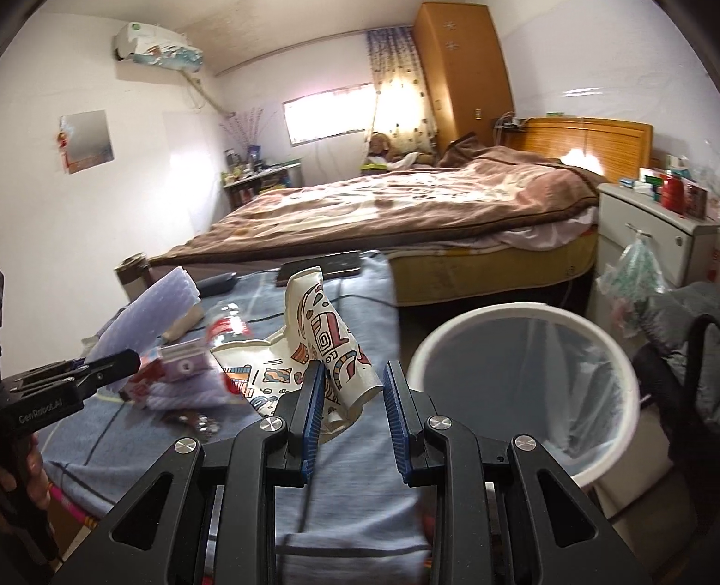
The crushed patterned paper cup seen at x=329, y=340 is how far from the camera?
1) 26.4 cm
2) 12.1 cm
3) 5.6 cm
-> 2
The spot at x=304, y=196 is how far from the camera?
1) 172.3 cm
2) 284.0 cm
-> 1
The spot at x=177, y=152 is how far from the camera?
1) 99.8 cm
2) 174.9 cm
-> 2
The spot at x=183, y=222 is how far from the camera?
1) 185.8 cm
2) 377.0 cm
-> 1
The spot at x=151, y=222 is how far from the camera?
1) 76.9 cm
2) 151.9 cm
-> 2
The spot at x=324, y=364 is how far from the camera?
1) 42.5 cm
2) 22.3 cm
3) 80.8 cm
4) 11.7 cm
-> 4
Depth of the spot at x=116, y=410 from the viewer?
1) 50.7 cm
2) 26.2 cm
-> 2
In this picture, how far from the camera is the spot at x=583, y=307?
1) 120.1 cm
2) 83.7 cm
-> 2
